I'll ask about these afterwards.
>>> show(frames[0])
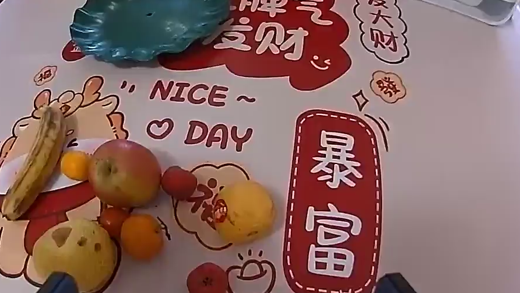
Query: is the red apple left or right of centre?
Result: Left
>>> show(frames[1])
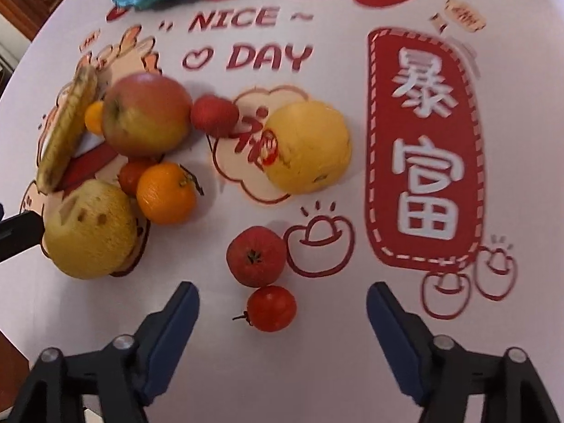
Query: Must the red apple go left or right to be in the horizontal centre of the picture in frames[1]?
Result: Right
